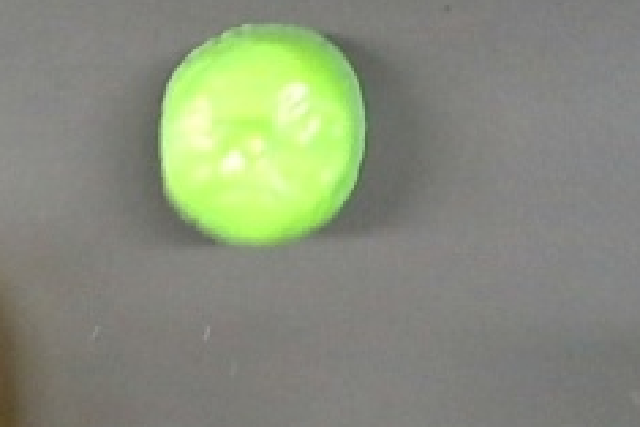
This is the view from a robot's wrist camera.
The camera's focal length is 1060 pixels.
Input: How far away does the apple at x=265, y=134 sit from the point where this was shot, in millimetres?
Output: 313mm
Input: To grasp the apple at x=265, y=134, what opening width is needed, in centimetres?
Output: 6.4cm
